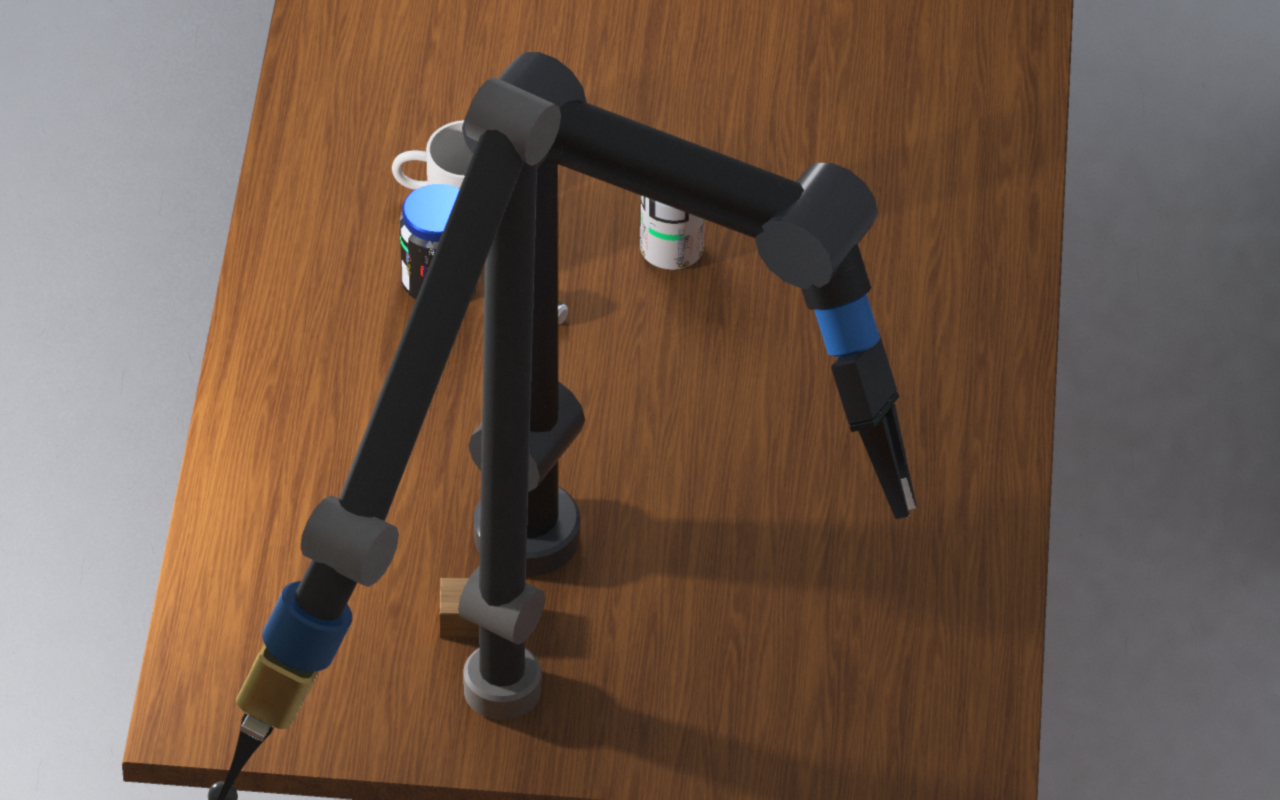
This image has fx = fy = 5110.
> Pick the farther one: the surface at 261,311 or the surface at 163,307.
surface at 163,307
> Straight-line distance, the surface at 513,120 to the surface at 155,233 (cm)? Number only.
206
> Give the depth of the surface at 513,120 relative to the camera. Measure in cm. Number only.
433
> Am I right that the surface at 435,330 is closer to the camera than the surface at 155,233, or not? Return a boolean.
true
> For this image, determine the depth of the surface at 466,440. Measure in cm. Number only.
512
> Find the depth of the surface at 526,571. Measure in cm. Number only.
499
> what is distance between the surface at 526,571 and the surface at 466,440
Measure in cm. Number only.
19
